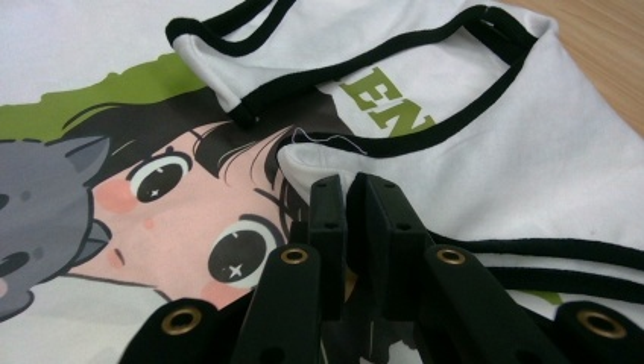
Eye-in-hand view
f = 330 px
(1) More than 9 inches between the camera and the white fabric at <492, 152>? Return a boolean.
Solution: false
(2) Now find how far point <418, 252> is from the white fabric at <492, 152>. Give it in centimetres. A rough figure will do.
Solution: 7 centimetres or so.
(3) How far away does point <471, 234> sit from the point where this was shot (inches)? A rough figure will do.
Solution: Estimated at 4 inches.
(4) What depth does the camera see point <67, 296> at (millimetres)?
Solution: 101 millimetres from the camera.
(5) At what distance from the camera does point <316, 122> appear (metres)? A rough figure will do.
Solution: Close to 0.14 metres.
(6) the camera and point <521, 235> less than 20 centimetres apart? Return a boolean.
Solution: true
